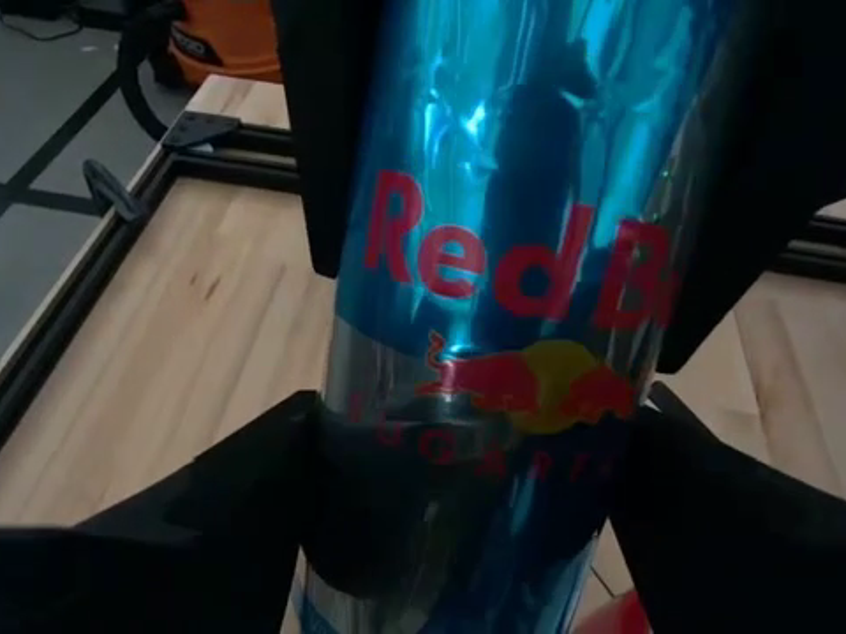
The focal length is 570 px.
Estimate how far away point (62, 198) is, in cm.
172.5
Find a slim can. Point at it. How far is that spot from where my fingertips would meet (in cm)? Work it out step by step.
Where the fingertips would meet: pixel (456, 422), depth ≈ 11.0 cm
Slim can: pixel (543, 115), depth ≈ 6.3 cm
Ahead = object depth − fingertip depth = 6.3 − 11.0 = -4.7 cm
Right of the fingertips ≈ 0.5 cm
Down from the fingertips ≈ -4.2 cm
Total distance = √(ahead² + right² + down²) = √((-4.7)² + 0.5² + (-4.2)²) = 6.3 cm
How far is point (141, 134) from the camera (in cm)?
194.9
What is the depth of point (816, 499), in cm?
6.5
